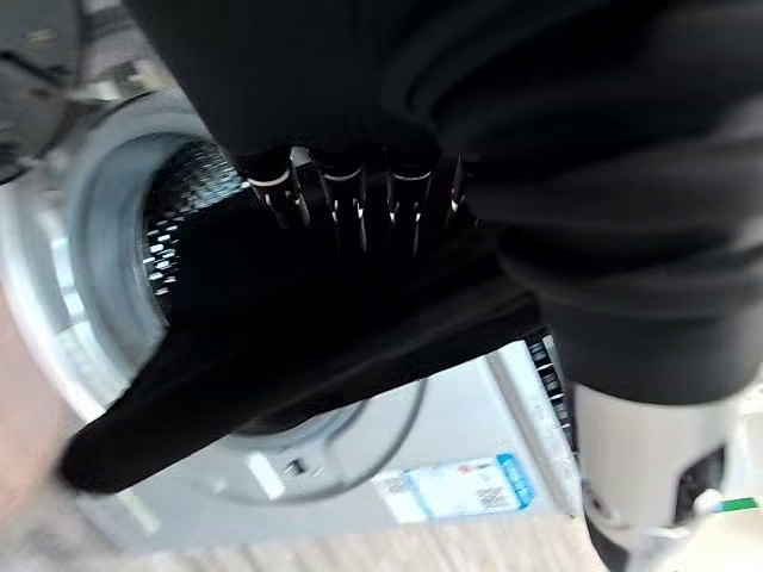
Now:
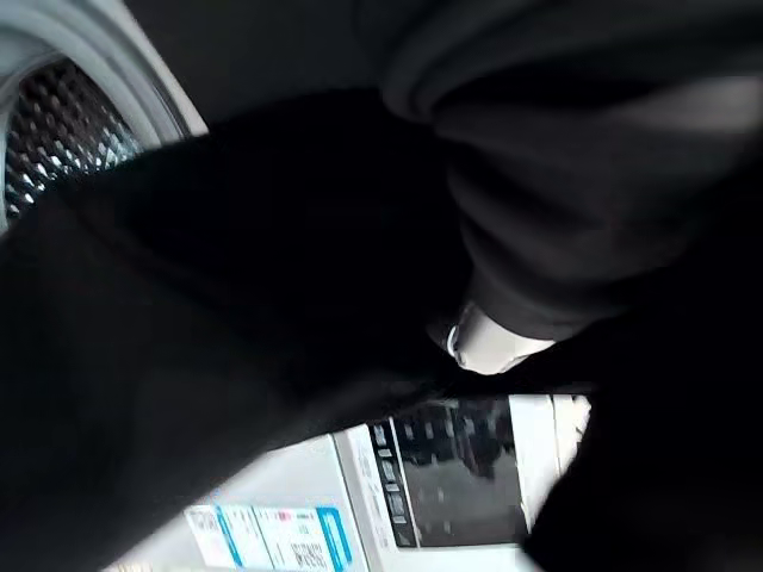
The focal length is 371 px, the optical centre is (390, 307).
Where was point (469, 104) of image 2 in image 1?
on the gripper
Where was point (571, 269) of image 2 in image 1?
on the gripper
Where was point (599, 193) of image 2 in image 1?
on the gripper
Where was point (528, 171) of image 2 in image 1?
on the gripper
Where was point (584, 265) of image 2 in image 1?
on the gripper
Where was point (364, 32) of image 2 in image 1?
on the gripper
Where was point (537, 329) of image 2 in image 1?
on the gripper
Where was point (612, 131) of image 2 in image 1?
on the gripper
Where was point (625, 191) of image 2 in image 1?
on the gripper
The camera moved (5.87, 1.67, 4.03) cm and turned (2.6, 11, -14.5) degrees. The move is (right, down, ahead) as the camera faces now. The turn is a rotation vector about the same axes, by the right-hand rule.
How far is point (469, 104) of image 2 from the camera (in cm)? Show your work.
Same point in image 1: it moves with the camera, so can't triangulate
Depth ≈ 5.3 cm
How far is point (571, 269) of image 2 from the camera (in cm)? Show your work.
Same point in image 1: it moves with the camera, so can't triangulate
Depth ≈ 6.2 cm
